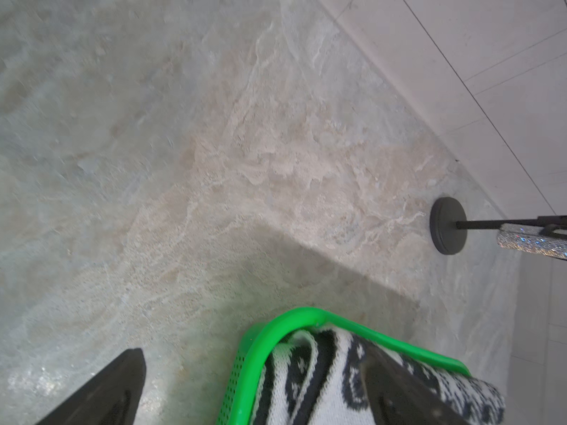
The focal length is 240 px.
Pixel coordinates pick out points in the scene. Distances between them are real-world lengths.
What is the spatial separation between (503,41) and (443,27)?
8.9 centimetres

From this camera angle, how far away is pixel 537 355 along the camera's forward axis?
0.629 metres

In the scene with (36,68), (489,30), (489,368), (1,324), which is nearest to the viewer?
(1,324)

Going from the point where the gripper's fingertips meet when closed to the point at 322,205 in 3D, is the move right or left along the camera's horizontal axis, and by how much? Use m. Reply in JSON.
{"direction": "right", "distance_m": 0.063}

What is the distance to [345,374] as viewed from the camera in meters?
0.210

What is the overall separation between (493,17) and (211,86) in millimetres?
435

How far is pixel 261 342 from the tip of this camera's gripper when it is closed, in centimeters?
11.3

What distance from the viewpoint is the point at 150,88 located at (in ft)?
0.776

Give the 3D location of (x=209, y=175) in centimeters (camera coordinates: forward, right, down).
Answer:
(26.3, -8.6, -3.9)

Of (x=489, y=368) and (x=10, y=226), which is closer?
(x=10, y=226)

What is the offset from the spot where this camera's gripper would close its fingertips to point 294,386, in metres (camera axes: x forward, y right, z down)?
(0.100, 0.018, 0.081)

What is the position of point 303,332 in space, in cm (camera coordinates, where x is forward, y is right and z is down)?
(21.2, 1.6, 10.0)

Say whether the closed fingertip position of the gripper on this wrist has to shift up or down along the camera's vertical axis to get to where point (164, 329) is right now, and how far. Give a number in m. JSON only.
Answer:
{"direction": "down", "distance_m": 0.059}

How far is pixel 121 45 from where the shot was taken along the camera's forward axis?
0.225m

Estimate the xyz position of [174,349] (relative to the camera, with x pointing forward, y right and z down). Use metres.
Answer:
(0.231, -0.112, 0.131)

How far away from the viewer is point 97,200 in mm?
206

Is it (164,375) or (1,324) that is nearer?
(1,324)

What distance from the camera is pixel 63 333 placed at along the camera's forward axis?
18.5 centimetres

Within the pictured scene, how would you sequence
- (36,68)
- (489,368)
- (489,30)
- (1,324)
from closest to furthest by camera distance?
(1,324), (36,68), (489,30), (489,368)

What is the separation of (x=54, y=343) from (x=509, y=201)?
3.028ft

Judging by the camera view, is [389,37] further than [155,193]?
Yes

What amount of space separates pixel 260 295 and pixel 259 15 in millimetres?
334

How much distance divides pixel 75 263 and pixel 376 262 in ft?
1.294

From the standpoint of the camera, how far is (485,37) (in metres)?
0.416

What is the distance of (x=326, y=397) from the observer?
20.0 cm

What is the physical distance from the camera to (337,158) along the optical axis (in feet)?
1.204

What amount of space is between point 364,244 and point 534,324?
599 mm
